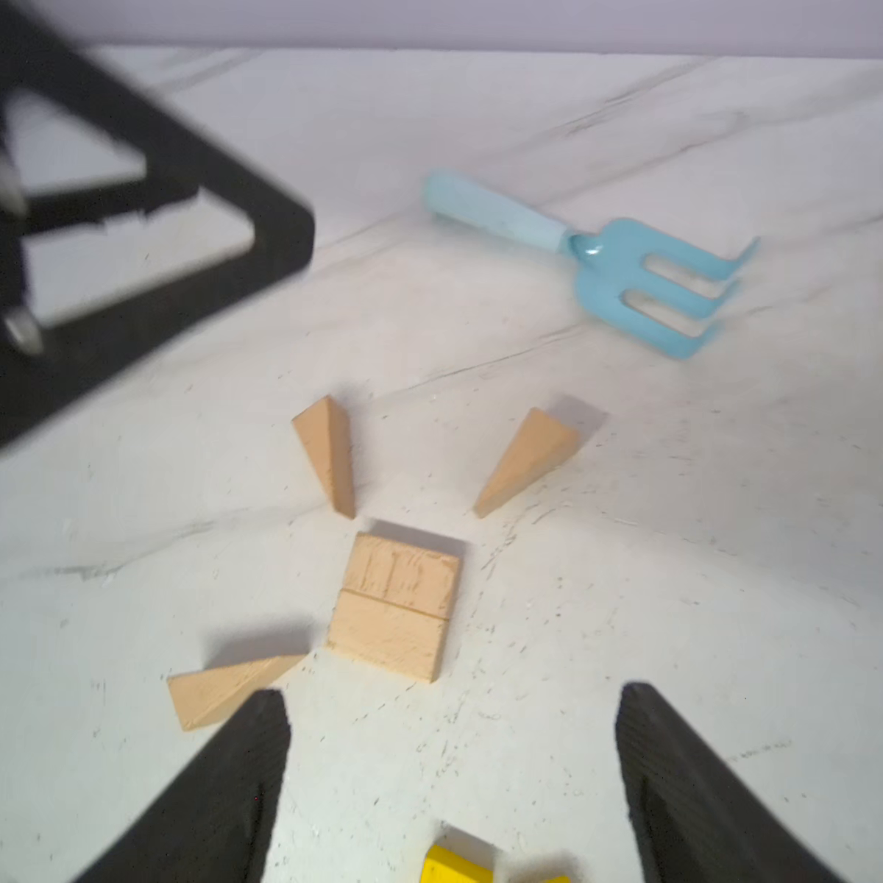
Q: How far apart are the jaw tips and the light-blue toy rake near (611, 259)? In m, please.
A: about 0.286m
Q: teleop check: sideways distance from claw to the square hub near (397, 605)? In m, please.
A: left by 0.028m
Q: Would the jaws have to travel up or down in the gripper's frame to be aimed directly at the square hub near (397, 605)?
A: down
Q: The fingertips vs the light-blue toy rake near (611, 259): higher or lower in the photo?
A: lower
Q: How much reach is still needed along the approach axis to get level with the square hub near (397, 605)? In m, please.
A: about 0.137m
